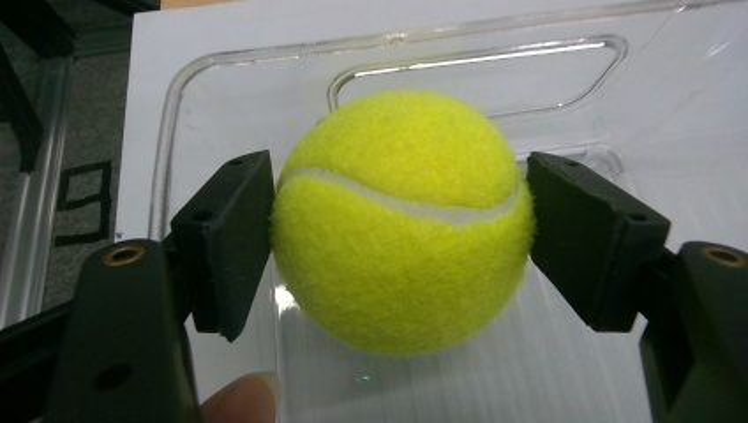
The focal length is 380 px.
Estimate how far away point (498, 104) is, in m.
0.171
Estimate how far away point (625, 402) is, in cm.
12.9
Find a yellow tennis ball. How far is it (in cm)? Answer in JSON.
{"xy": [401, 219], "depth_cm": 6.6}
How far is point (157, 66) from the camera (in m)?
0.192
